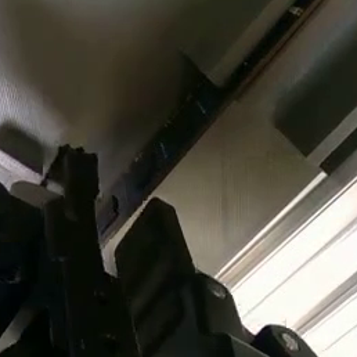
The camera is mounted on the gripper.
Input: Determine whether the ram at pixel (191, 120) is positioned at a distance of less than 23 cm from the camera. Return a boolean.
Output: True
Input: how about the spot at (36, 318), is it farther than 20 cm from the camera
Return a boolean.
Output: False
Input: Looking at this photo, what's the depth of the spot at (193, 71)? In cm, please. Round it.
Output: 16
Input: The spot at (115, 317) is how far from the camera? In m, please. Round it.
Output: 0.08
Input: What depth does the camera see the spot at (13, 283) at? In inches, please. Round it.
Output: 4
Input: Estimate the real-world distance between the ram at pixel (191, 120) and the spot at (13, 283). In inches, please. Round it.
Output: 3
